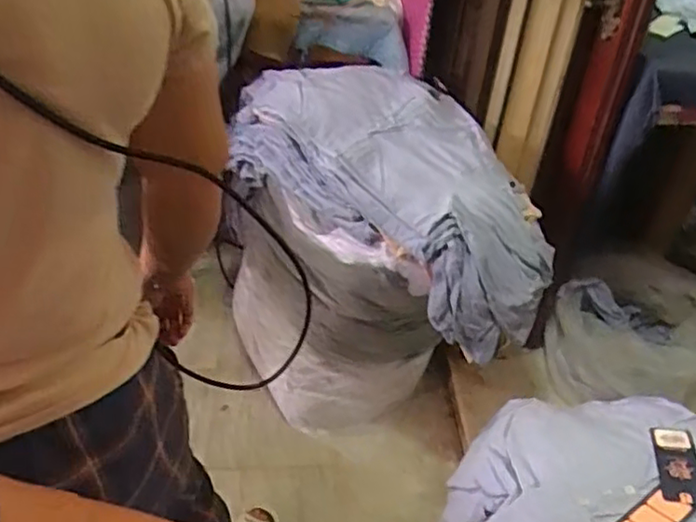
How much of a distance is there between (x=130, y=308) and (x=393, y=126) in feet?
2.853

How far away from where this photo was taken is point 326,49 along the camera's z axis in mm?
1673

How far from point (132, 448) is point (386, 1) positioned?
144.8 cm

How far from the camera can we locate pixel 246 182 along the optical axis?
1.551 m

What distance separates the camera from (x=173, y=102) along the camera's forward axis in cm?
59.8

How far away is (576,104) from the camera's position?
143.7 centimetres

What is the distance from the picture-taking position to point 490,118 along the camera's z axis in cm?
148.5

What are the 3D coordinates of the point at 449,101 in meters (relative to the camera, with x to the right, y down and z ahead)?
(0.229, -0.358, 1.445)

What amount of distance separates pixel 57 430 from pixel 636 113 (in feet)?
4.123

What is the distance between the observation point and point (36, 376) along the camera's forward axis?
54.7 cm

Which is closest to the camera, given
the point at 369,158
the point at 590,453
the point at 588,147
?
the point at 590,453

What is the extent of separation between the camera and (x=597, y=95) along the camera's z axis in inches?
55.51

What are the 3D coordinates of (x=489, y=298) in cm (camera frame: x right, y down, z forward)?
(27.2, 7.2, 121.6)

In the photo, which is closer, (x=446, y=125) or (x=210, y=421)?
(x=446, y=125)

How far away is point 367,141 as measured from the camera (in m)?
1.324

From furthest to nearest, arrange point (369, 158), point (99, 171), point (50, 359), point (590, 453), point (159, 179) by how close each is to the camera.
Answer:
point (369, 158), point (590, 453), point (159, 179), point (50, 359), point (99, 171)

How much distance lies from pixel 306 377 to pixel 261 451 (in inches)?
8.73

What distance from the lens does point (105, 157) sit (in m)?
0.471

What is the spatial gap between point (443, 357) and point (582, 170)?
0.590 meters

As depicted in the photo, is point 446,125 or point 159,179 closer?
point 159,179

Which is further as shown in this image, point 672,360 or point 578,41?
point 672,360

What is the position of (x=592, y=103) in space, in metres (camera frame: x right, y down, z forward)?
(0.545, -0.352, 1.410)

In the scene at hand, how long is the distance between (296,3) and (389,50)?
0.303 meters
